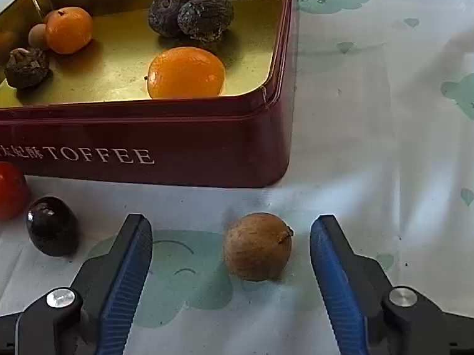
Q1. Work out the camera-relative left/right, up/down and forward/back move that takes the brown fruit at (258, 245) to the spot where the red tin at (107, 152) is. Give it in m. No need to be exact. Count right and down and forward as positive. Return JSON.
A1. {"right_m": -0.07, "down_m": -0.03, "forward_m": 0.04}

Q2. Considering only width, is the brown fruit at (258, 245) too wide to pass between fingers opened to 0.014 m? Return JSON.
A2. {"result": true}

